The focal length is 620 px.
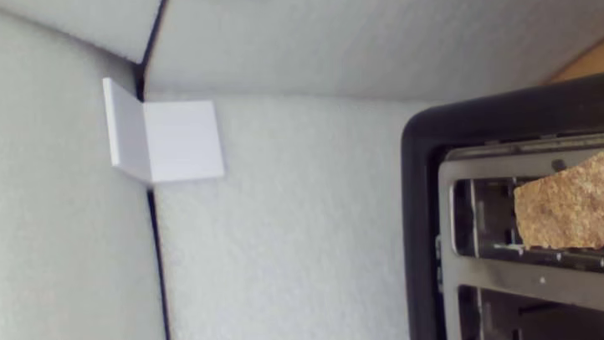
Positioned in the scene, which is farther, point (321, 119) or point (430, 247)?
point (321, 119)

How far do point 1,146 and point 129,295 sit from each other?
13.0cm

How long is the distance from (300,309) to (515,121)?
25.2 cm

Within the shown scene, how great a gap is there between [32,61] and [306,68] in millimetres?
233

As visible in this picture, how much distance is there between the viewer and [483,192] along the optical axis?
0.421 m

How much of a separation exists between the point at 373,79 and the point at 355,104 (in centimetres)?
3.9

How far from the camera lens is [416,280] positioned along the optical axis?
48.1cm

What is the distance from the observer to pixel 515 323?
0.456 metres

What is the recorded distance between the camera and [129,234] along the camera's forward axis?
478mm

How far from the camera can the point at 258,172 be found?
579 millimetres

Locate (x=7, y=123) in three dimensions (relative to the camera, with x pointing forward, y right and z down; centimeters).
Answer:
(40.7, -18.1, -2.9)

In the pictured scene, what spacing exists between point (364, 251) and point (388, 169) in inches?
3.87

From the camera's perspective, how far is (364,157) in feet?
2.069

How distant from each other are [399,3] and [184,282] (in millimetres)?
288

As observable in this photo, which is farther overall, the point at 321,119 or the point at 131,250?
the point at 321,119

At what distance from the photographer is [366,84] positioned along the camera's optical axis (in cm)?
63.3

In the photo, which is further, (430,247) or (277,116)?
(277,116)

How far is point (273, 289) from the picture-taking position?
535mm

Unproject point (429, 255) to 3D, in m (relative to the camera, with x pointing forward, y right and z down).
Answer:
(0.465, 0.096, 0.064)

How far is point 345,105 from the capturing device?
0.649 metres

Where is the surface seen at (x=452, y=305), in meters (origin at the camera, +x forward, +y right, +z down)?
(0.443, 0.108, 0.098)
